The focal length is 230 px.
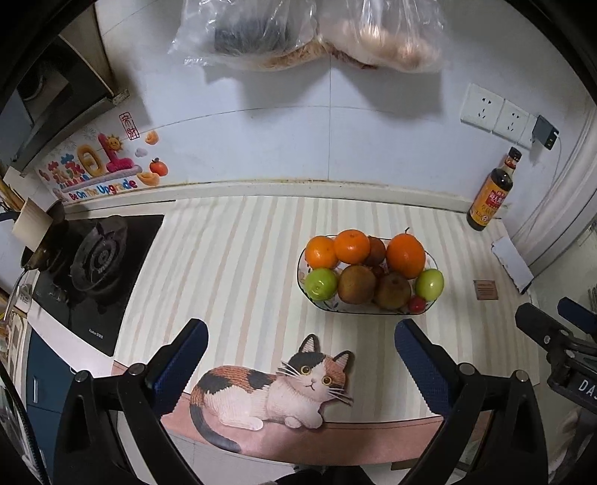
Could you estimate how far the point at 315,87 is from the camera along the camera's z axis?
1.051ft

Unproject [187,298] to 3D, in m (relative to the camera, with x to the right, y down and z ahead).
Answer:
(-0.227, 0.090, 0.414)

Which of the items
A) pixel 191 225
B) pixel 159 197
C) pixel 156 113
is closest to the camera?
pixel 156 113

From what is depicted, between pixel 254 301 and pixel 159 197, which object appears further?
pixel 159 197

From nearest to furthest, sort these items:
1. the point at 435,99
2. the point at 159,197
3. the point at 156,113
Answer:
1. the point at 435,99
2. the point at 156,113
3. the point at 159,197

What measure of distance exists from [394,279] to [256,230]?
30.4 cm

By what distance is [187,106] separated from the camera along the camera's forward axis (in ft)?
1.149

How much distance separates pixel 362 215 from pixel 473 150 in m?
0.312

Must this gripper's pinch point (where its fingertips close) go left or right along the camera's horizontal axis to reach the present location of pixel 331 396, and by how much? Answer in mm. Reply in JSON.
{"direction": "right", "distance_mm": 50}

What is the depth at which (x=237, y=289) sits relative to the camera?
1.380 ft

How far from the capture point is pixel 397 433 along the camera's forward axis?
26.1cm

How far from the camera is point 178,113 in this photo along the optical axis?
1.188 ft

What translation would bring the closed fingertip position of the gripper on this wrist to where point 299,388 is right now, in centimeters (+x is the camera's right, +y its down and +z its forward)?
(-0.2, 18.0, 19.0)

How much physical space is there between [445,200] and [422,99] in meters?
0.276

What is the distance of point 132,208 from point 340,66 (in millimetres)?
685

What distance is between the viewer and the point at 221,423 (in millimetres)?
286

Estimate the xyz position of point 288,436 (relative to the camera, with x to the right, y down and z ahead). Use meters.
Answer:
(-0.018, 0.287, 0.276)

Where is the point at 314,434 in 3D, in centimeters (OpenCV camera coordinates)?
(2.2, 28.4, 27.6)

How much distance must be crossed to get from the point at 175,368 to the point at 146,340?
0.412 meters

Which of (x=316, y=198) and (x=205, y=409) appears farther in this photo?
(x=316, y=198)

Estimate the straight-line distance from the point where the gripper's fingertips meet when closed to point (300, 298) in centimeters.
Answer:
27.9

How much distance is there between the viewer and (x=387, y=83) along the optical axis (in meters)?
0.291

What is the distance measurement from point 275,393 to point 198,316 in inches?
7.94

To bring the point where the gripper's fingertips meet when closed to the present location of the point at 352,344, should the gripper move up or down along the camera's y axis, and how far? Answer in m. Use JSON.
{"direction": "down", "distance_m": 0.117}

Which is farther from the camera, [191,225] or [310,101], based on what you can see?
[191,225]

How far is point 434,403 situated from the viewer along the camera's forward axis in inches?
2.49

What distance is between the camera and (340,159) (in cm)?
45.2
